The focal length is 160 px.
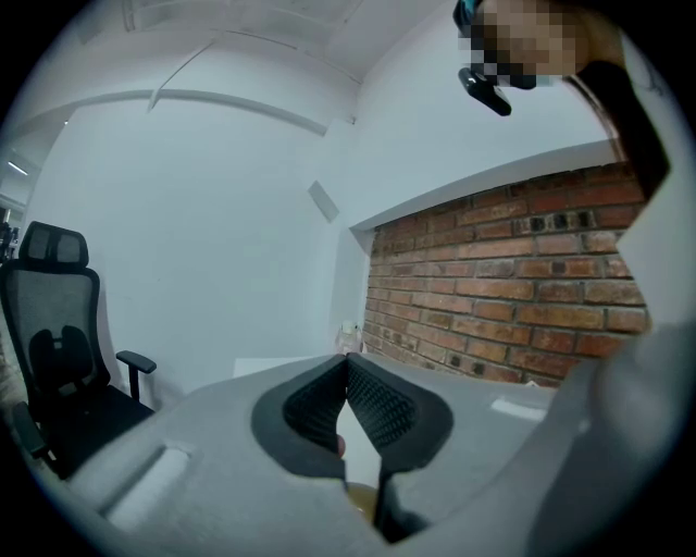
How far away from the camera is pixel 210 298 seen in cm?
62.6

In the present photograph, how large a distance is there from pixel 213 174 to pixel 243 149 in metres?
0.216

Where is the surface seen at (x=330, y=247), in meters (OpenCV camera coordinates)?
(-0.095, -0.151, 0.873)

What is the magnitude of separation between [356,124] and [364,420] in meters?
1.522

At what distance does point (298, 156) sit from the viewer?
2.735ft

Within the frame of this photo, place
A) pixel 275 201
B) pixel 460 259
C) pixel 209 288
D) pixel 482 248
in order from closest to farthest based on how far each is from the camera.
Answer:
1. pixel 482 248
2. pixel 460 259
3. pixel 209 288
4. pixel 275 201

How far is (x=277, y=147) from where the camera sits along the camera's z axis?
0.770 metres

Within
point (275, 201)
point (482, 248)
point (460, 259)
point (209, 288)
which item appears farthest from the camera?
point (275, 201)

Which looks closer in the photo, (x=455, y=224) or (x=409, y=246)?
(x=455, y=224)

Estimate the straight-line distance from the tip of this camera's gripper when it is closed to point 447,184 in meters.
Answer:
0.499

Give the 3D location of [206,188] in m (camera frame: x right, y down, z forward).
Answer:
(-0.699, -0.429, 0.604)

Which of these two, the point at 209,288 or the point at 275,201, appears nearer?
the point at 209,288

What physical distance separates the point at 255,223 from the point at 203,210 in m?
0.267

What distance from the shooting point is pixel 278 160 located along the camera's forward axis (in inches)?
30.69

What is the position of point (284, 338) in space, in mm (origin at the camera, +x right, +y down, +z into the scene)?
(-325, 327, 782)

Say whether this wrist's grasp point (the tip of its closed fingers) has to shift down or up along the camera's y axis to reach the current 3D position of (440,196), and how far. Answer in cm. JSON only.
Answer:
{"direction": "up", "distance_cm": 30.5}

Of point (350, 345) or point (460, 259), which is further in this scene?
point (350, 345)

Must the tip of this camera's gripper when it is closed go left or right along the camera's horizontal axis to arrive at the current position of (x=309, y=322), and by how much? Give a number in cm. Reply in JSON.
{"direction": "left", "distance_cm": 21.5}

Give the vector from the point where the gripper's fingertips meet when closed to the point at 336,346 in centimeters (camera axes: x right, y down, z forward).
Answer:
(-6.2, 28.9, 64.1)

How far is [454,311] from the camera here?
0.470 metres

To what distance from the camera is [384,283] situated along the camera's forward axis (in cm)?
77.8

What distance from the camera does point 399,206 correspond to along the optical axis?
1.847 ft

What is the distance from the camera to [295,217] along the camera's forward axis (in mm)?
841

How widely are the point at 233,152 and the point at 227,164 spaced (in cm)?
8.3

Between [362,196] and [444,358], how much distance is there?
0.768 m

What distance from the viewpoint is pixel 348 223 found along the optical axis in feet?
2.757

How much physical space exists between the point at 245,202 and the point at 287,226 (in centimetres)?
25.1
